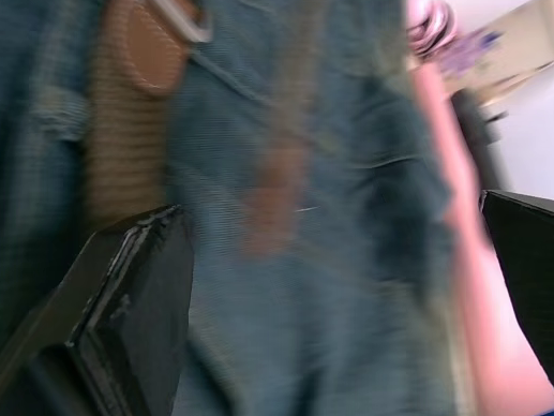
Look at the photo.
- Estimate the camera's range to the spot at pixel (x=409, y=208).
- 28.9 centimeters
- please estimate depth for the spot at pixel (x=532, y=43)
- 49.6 centimeters
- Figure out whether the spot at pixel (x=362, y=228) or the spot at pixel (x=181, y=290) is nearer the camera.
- the spot at pixel (x=181, y=290)
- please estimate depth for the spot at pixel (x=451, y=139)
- 46.7 centimeters
